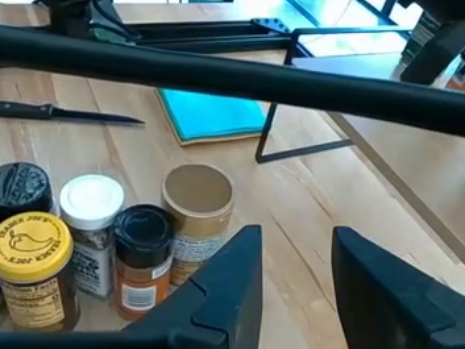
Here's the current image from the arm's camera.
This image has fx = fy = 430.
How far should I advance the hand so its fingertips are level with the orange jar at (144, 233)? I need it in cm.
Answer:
16.9 centimetres.
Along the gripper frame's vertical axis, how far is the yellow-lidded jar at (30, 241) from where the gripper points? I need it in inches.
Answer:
Down: 3.3 inches.
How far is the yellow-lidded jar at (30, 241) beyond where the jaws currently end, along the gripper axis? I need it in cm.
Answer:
14.3 centimetres.
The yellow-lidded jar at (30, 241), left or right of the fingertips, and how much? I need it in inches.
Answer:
Left: 6.2 inches.
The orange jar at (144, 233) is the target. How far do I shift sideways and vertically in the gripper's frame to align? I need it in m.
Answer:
Left: 0.092 metres, down: 0.091 metres.
